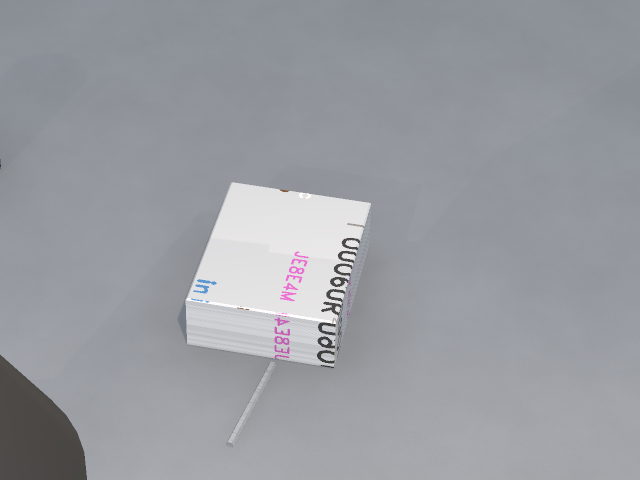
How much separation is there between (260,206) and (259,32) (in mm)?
190

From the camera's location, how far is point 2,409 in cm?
47.4

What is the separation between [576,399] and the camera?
0.852m

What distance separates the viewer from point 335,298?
855 millimetres

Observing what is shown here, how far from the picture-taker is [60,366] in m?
0.860

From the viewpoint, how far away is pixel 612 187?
0.966 meters

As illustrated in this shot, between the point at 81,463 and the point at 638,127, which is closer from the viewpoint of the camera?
the point at 81,463

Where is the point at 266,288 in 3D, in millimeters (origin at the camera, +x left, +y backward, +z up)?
(24, -859, -22)

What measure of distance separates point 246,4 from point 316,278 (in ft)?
0.890

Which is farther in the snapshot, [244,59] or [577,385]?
[244,59]

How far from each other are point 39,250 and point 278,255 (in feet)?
0.412

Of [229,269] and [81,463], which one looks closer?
[81,463]

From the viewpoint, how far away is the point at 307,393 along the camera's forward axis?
2.791ft

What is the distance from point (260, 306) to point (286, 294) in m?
0.014

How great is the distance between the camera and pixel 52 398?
0.845m

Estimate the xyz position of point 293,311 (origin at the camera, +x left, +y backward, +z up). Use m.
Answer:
(0.012, -0.848, -0.032)

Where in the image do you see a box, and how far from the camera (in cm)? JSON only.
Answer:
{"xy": [279, 275], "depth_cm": 86.6}

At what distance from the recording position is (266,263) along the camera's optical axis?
2.861 feet
